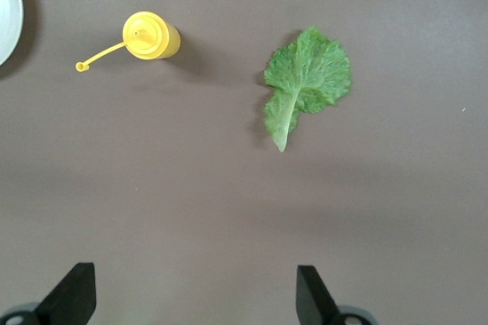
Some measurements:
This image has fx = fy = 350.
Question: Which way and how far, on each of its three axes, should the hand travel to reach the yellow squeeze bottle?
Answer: Left by 5.9 cm / up by 14.9 cm / forward by 19.8 cm.

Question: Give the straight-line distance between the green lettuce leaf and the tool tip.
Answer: 38.3 cm.

